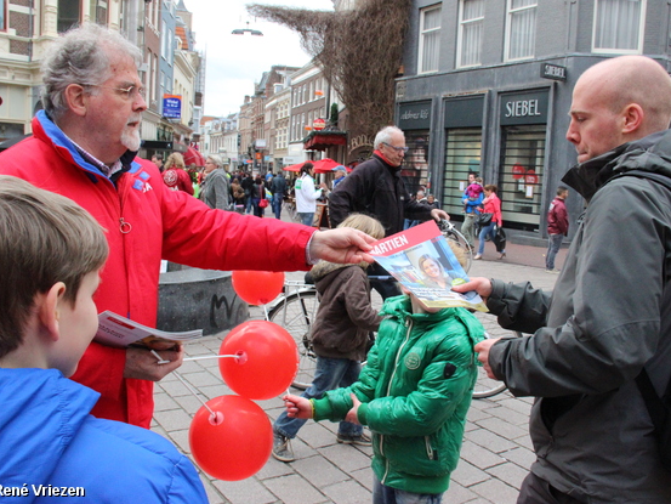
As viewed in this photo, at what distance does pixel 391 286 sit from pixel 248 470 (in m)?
3.23

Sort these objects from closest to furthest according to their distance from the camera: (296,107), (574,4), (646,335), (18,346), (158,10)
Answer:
1. (18,346)
2. (646,335)
3. (574,4)
4. (158,10)
5. (296,107)

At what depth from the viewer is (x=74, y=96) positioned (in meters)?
2.00

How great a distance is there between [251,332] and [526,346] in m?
1.11

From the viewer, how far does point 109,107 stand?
202 centimetres

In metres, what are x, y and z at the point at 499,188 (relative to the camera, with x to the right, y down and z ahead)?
(5.15, -1.98, 18.58)

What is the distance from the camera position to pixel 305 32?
23809mm

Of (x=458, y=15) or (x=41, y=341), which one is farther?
(x=458, y=15)

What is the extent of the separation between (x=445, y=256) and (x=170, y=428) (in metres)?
2.82

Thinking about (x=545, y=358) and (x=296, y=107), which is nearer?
(x=545, y=358)

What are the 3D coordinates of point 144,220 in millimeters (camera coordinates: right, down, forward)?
(-656, -109, 2080)

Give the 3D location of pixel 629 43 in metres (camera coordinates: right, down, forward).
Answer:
(8.13, -5.78, 16.27)

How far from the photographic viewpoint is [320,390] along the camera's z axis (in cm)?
404

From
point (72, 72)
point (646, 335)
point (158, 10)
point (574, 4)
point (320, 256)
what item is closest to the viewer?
point (646, 335)

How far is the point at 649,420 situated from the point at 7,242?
1617 mm

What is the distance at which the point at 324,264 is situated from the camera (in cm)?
409

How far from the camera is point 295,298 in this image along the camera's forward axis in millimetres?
5404

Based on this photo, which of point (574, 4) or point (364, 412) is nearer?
point (364, 412)

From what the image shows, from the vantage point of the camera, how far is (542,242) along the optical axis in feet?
55.6

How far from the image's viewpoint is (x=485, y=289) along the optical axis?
2.27 metres

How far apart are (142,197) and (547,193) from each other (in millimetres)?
16335

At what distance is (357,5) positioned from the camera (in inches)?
901

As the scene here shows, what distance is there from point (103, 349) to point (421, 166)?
68.2 feet
